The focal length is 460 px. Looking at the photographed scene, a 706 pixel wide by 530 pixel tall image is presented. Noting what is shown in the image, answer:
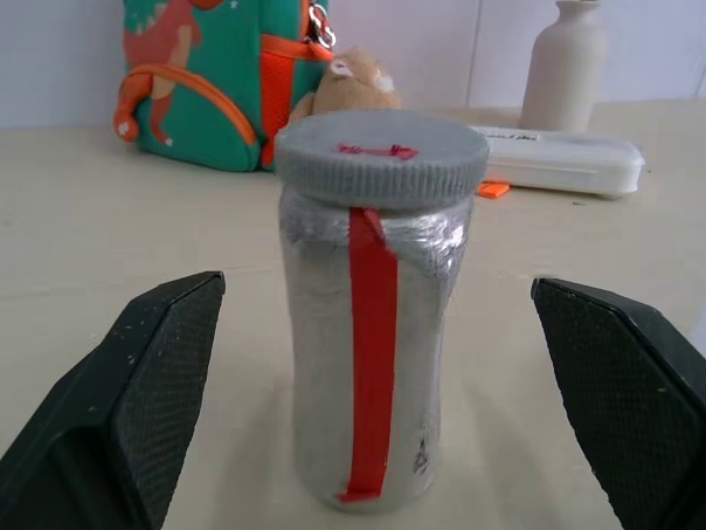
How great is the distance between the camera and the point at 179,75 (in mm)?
395

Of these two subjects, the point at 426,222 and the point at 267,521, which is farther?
the point at 267,521

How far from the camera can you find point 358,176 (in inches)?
3.28

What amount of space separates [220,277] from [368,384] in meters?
0.040

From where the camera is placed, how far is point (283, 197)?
0.098 metres

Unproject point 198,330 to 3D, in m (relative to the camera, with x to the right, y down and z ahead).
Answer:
(-0.028, 0.012, 0.084)

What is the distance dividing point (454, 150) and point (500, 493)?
0.096 meters

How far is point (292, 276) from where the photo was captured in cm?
9.9

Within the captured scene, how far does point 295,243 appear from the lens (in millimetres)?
94

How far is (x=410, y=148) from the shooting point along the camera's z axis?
0.091 meters

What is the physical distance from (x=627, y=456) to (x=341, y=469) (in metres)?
0.070

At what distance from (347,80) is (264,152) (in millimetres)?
94

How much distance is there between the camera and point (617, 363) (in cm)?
7.2

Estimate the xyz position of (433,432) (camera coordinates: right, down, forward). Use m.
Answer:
(0.021, 0.045, 0.124)

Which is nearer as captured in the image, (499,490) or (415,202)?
(415,202)

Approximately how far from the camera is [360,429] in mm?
111

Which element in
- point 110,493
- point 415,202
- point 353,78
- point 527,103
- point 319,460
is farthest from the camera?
point 527,103

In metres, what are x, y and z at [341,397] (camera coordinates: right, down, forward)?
(-0.003, 0.031, 0.107)

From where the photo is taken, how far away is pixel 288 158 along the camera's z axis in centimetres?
9.1

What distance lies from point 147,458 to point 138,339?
0.017 m

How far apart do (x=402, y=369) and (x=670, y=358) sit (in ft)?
0.172

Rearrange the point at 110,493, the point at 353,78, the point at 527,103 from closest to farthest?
the point at 110,493 < the point at 353,78 < the point at 527,103
